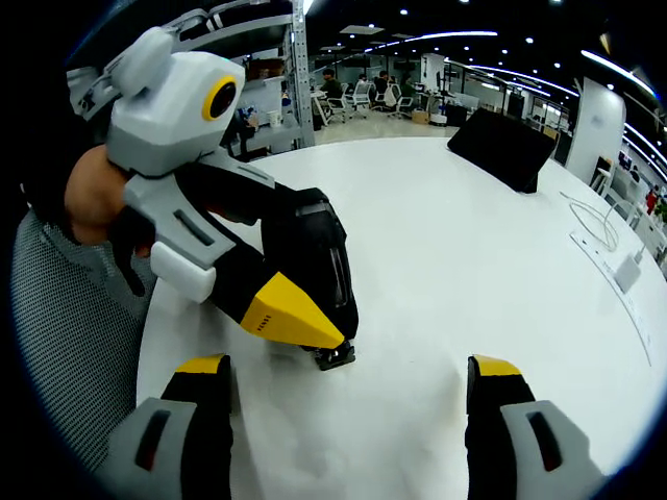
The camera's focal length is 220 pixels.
Find the distance between the spot at pixel (x=423, y=374) and the camera. (in centimetres) Return JSON.
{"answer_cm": 12.1}

Find the distance between the spot at pixel (x=400, y=194) and the camera. (in centimetres) Return JSON.
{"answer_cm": 27.8}

Find the distance between the spot at pixel (x=488, y=275) and the camera. (in centimetres) Return JSON.
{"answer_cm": 17.2}

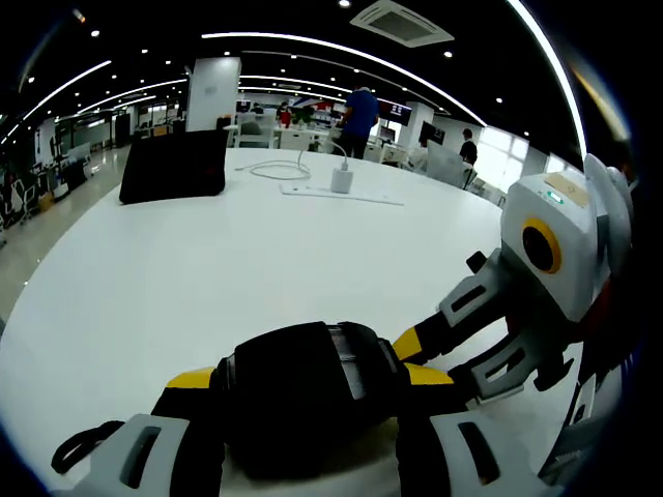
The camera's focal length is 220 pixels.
Find the distance between the spot at pixel (x=235, y=332) and the camera. (in centimetres) Return JSON.
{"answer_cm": 15.9}

Find the distance between the spot at pixel (x=275, y=185) and the camera. (in centimetres) Return JSON.
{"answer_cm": 44.9}

Find the distance between the spot at pixel (x=301, y=88) and the camera. (in centimetres) Return JSON.
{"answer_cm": 478.7}

